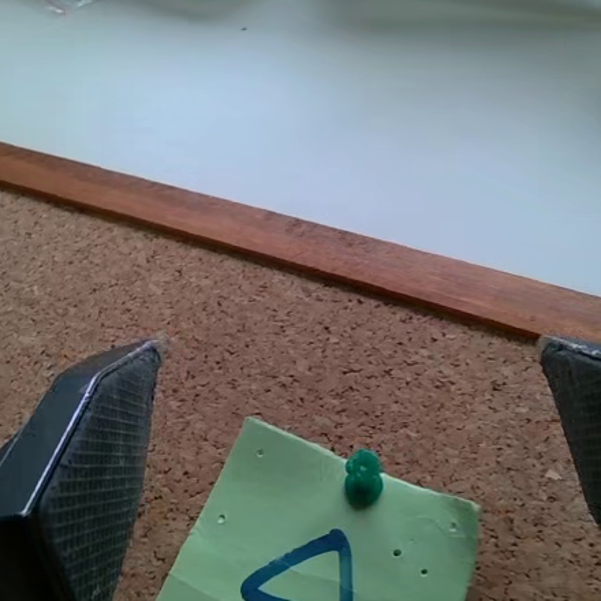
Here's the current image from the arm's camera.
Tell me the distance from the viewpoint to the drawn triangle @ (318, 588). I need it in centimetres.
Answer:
10.4 cm
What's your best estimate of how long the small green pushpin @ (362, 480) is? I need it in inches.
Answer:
0.5 in
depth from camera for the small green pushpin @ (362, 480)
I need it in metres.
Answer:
0.111 m
